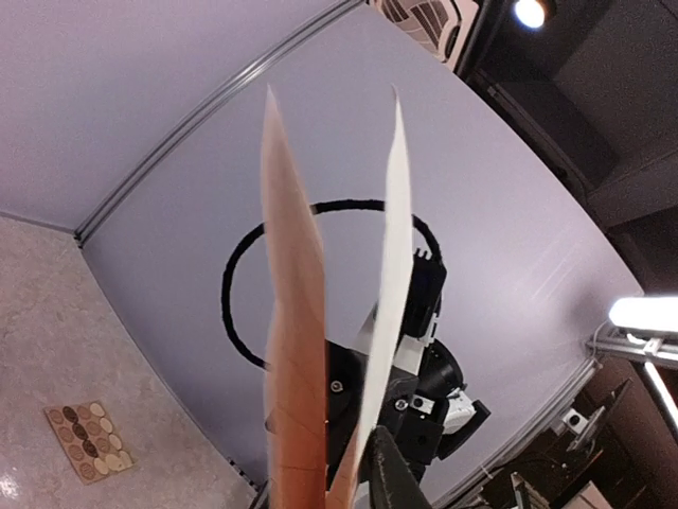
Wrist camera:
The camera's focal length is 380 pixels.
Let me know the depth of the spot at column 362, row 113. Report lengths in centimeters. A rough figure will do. 79 cm.
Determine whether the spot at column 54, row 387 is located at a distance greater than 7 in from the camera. Yes.
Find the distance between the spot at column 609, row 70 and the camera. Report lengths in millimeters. 1892 mm.
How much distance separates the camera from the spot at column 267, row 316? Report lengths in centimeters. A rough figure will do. 74 cm.
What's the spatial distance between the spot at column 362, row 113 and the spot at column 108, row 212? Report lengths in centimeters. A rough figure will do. 65 cm.
